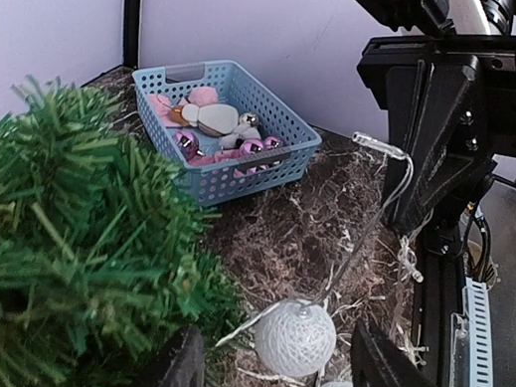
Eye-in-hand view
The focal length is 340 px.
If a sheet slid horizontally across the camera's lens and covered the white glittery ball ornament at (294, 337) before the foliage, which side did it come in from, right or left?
right

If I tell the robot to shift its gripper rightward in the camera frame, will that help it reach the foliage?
no

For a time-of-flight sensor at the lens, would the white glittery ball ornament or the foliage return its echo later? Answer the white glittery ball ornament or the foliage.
the white glittery ball ornament

